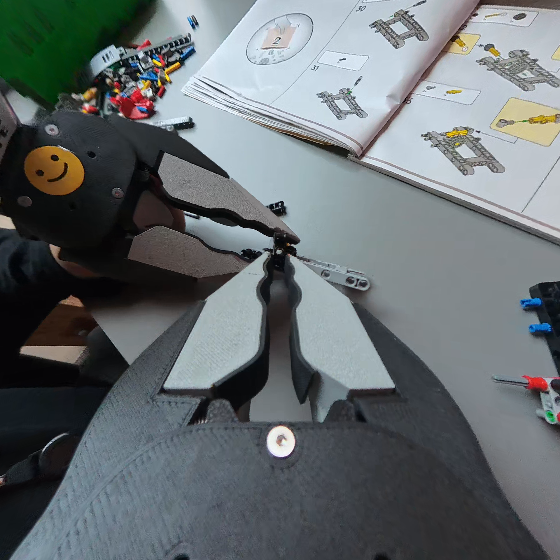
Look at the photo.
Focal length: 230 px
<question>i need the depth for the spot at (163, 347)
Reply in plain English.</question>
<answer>The depth of the spot at (163, 347) is 8 cm.</answer>
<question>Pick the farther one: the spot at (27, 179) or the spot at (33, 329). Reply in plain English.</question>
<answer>In this photo, of the spot at (27, 179) and the spot at (33, 329), the more distant one is the spot at (33, 329).</answer>
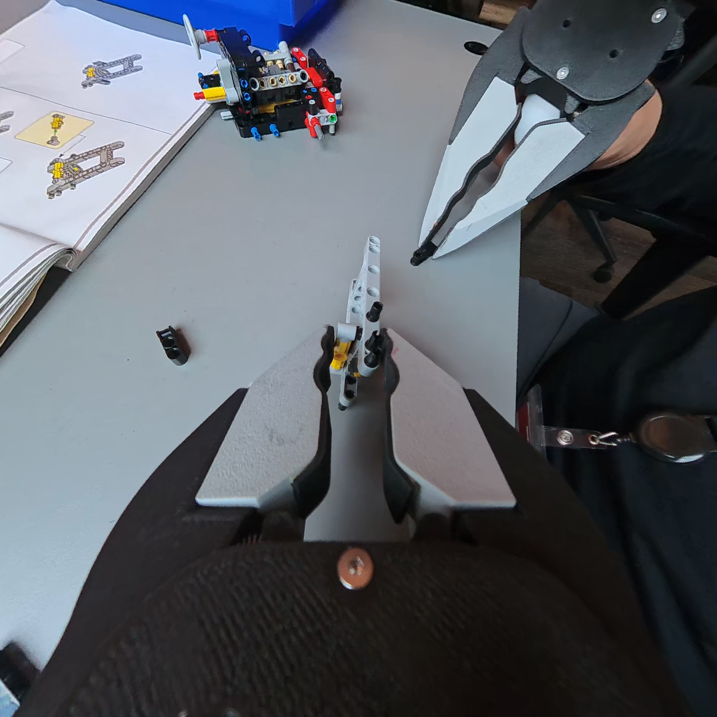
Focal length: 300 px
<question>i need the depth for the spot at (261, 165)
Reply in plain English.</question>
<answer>The depth of the spot at (261, 165) is 24 cm.</answer>
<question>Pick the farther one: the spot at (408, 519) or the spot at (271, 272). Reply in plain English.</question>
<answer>In this photo, of the spot at (408, 519) and the spot at (271, 272), the more distant one is the spot at (271, 272).</answer>
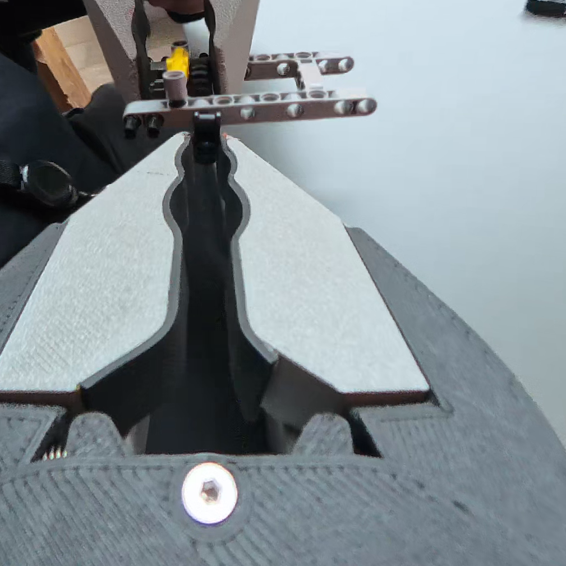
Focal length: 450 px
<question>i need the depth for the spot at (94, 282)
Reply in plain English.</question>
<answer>The depth of the spot at (94, 282) is 8 cm.</answer>
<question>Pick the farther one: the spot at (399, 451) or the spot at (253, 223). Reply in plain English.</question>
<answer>In this photo, of the spot at (399, 451) and the spot at (253, 223), the more distant one is the spot at (253, 223).</answer>
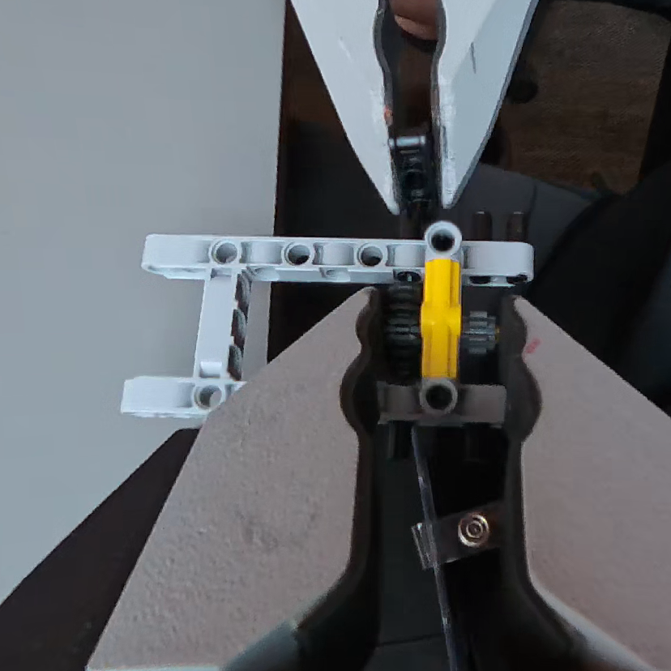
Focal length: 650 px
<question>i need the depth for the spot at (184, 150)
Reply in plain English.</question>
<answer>The depth of the spot at (184, 150) is 22 cm.</answer>
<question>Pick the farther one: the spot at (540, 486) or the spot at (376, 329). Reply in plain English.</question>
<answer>In this photo, of the spot at (540, 486) and the spot at (376, 329), the more distant one is the spot at (376, 329).</answer>
